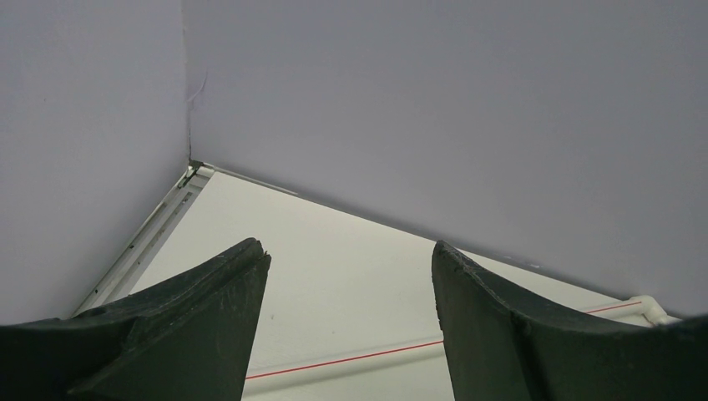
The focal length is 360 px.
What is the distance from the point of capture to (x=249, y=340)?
12.7 cm

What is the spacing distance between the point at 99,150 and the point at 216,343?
16.87 inches

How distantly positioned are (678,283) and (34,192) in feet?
3.274

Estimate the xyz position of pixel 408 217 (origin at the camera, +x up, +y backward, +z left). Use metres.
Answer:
(-0.024, -0.684, -0.094)

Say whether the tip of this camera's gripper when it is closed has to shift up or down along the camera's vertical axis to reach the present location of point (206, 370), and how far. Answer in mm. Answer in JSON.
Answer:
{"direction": "down", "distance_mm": 27}

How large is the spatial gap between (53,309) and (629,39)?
2.492 feet

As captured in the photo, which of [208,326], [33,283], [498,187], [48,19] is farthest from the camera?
[498,187]

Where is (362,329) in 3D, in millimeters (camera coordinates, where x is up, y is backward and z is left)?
(-183, -533, -6)

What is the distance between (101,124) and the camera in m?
0.408

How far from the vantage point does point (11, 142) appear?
0.303 m

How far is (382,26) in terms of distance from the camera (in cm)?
46.2

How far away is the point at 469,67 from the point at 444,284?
0.430 metres

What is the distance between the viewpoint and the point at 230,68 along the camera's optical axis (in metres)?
0.539

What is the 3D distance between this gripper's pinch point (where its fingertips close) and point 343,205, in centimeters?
54.3

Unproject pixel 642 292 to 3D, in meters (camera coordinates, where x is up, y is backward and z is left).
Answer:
(-0.176, -0.718, -0.569)

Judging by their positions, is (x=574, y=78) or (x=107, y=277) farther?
(x=107, y=277)

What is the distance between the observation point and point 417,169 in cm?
60.7

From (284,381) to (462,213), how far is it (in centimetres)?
40.4

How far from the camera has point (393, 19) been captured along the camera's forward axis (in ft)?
1.492

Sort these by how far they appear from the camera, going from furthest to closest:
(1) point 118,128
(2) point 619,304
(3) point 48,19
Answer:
(2) point 619,304, (1) point 118,128, (3) point 48,19

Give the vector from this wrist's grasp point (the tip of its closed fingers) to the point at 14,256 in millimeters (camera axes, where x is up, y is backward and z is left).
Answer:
(-34, -197, 328)

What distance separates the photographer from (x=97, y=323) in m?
0.063

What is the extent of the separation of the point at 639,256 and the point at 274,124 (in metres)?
0.693

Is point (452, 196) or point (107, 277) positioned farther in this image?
point (452, 196)

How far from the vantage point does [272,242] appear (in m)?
0.593

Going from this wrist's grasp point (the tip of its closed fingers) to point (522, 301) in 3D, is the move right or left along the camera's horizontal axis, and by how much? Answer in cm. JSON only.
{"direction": "right", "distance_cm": 4.2}
